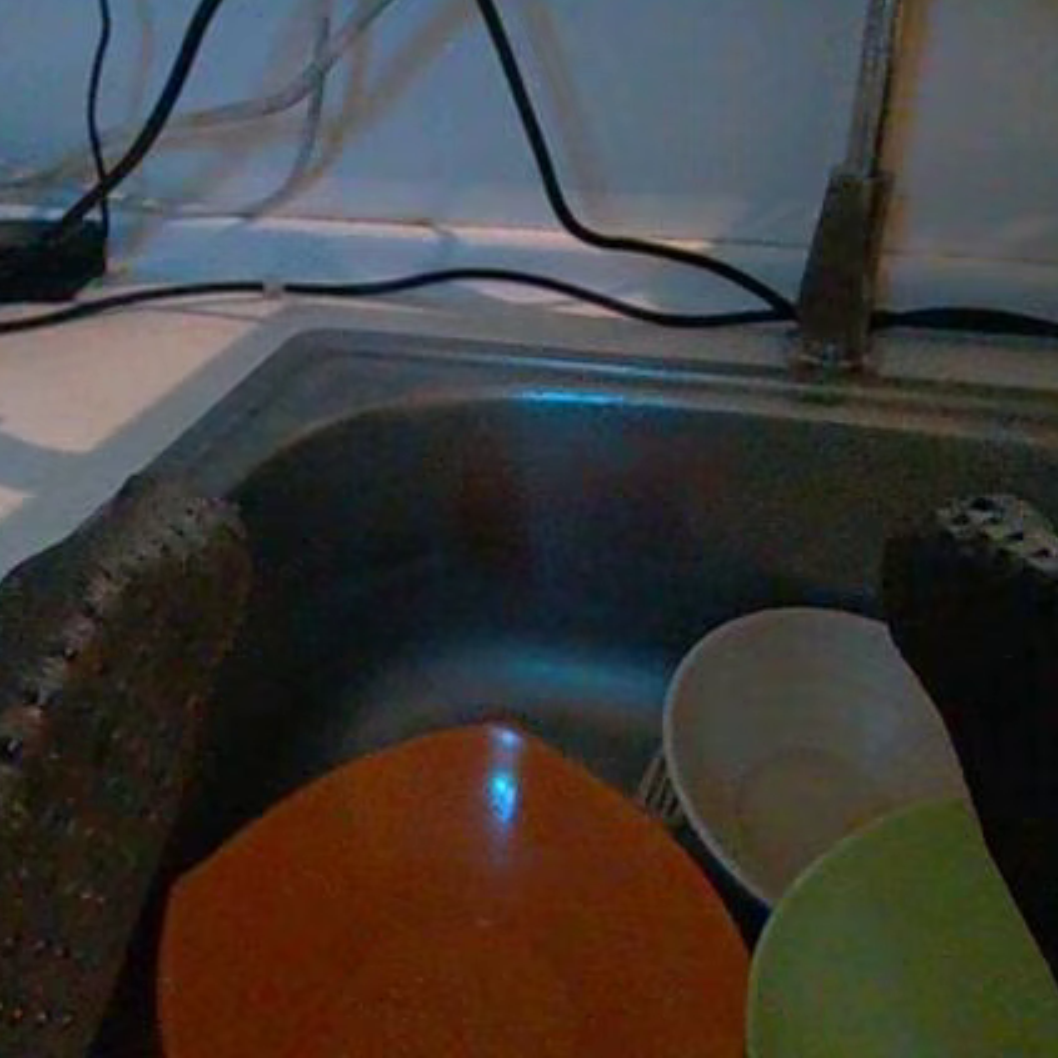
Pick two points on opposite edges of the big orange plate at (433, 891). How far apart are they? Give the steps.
Real size ~ 19.5 cm
Endpoints: (173, 891), (711, 891)
Apparent size = 711 - 173 = 538 px
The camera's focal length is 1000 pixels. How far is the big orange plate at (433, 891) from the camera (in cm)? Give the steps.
Depth = focal length * real size / apparent size = 1000 * 19.5 / 538 = 36.2 cm
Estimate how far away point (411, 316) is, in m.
0.529
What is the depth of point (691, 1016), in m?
0.333
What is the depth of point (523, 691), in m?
0.497
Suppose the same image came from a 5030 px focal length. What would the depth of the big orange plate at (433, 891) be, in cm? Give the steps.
Depth = focal length * real size / apparent size = 5030 * 19.5 / 538 = 182.3 cm
